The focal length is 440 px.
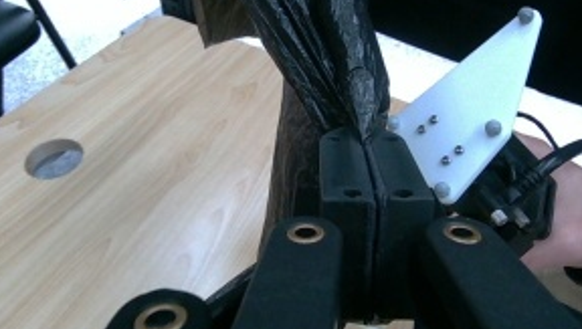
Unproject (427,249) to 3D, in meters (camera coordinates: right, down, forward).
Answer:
(0.023, 0.014, 0.073)

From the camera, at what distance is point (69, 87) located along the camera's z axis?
48.1cm

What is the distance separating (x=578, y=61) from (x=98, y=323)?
123.4 centimetres

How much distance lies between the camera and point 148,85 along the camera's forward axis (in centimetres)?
48.9

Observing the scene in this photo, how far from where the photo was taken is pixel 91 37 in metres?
1.535

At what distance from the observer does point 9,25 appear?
828 millimetres

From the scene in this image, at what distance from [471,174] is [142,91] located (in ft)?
1.290

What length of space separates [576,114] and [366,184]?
1414 mm

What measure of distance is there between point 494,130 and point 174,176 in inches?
11.86

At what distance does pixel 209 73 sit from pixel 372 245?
1.490ft

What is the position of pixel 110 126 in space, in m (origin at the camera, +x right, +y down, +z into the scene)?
(-0.180, -0.039, 0.446)

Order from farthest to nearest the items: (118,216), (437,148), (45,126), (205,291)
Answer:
(45,126) > (118,216) > (205,291) > (437,148)

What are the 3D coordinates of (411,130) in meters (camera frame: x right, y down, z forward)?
(0.058, -0.016, 0.206)

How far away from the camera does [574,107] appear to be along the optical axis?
124.3 centimetres

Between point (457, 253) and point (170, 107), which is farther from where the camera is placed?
point (170, 107)

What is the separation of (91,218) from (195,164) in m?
0.098

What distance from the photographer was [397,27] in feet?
4.232

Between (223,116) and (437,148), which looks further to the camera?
(223,116)

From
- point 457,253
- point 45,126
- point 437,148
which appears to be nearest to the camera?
point 457,253

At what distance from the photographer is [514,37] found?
18.7cm

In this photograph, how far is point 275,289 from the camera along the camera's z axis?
2.42 inches

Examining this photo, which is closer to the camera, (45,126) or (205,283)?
(205,283)

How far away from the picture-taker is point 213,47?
0.539 meters
